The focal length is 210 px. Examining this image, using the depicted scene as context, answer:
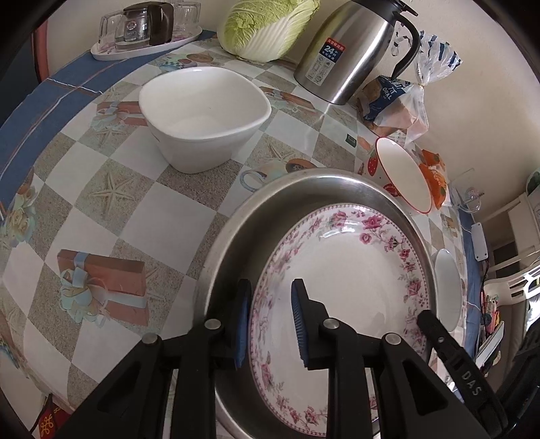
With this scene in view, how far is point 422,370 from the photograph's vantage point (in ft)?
0.15

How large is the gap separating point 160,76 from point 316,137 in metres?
0.21

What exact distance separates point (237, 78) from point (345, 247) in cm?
19.4

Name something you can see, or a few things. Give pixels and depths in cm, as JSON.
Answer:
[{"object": "white squarish bowl", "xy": [202, 114], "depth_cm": 20.6}]

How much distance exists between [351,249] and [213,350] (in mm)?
135

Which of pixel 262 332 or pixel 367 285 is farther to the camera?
pixel 367 285

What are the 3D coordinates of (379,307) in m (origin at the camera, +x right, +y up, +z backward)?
(0.100, -0.069, -0.160)

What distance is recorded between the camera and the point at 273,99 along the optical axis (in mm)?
267

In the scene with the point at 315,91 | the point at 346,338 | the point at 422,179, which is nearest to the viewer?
the point at 346,338

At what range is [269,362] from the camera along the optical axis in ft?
0.35

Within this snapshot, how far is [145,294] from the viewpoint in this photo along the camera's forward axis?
0.13 meters

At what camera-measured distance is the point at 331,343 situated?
6.8 centimetres

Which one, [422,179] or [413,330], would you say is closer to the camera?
[413,330]

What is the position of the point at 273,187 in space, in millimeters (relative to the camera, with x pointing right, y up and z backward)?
(3, 28, -128)

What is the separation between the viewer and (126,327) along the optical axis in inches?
4.64

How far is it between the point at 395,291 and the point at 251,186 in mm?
176

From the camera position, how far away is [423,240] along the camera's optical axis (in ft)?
0.57

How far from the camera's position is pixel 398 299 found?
16.6cm
